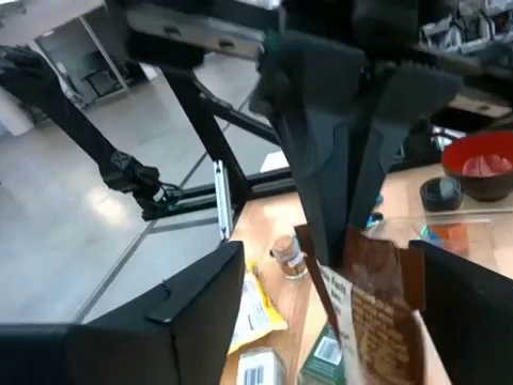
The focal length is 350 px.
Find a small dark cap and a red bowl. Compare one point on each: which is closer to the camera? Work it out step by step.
Small dark cap: at (441, 193), depth ≈ 38.4 cm
Red bowl: at (487, 162), depth ≈ 49.4 cm
Comparison: 38.4 < 49.4
Answer: small dark cap
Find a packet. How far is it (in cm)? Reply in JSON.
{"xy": [376, 320], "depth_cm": 9.9}
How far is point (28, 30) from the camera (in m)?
4.671
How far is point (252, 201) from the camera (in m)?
0.731
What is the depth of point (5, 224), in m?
3.935
